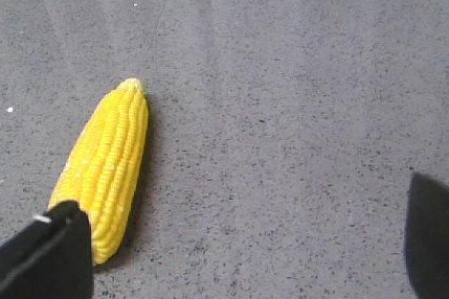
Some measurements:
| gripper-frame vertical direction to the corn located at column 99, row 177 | down |
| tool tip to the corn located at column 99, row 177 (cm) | 24.2 |
